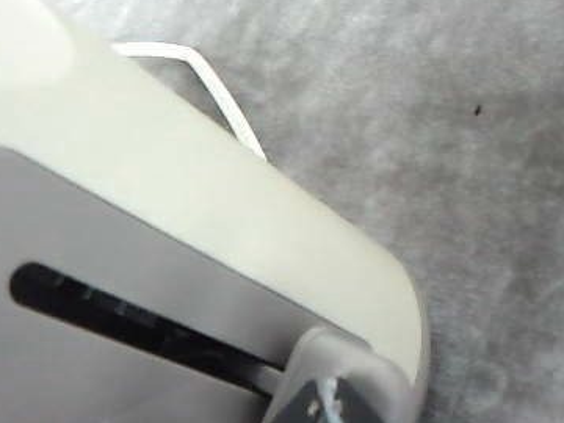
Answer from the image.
Which has the larger distance to the camera, pixel (480,72) or pixel (155,148)?
pixel (480,72)

Tell me the distance between the camera and pixel (235,328). Report lengths in inches.
5.4 inches

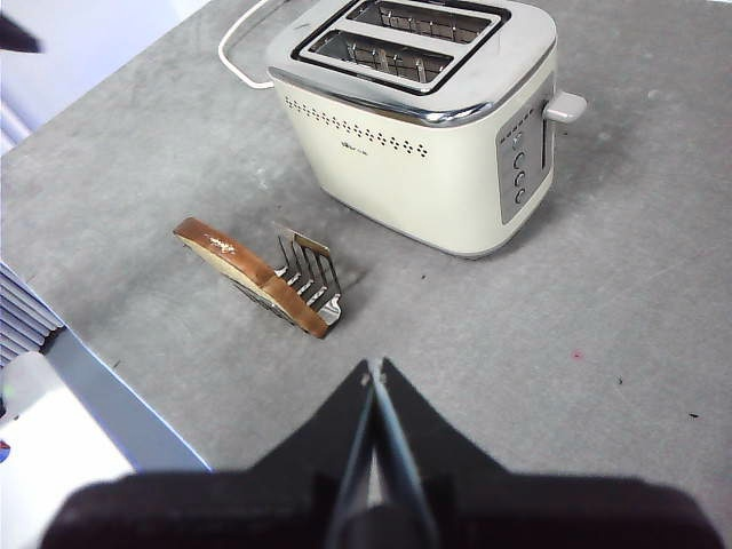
Which has the larger distance to the camera, pixel (438,518) or pixel (515,375)?
pixel (515,375)

Tell me the distance between the camera and pixel (109,300). Report lengths in inches.
23.0 inches

